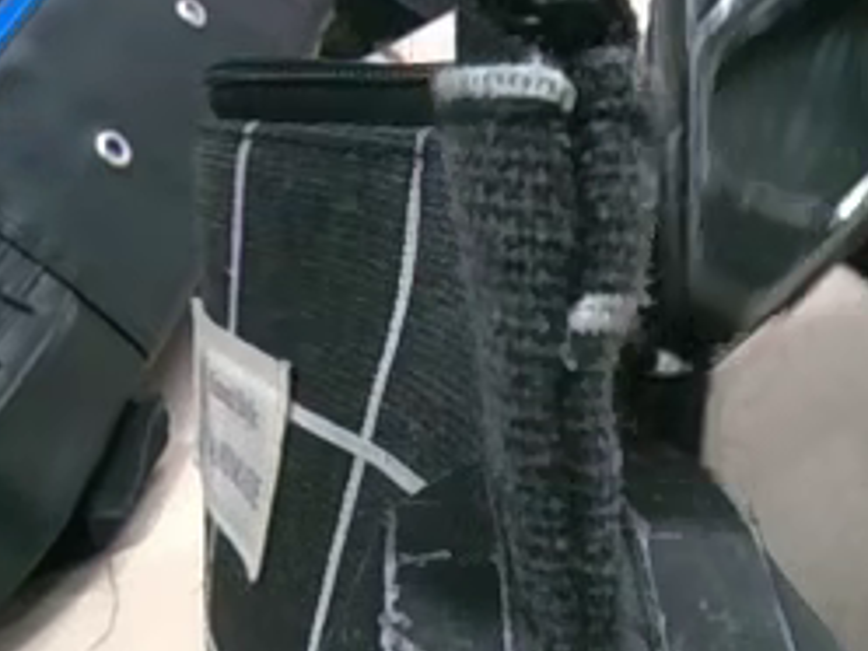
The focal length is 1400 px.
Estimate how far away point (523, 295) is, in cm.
7.1
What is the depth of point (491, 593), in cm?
7.3
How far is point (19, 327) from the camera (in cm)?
39.9
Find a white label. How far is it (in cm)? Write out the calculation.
Location: (232, 432)
Endpoints: (241, 340), (247, 574)
Size in pixels = √((247 − 241)² + (574 − 340)²) = 234 px
Actual size ≈ 2.6 cm
Depth = focal length × actual size ÷ size in pixels = 1400 × 2.6 ÷ 234 = 15.6 cm
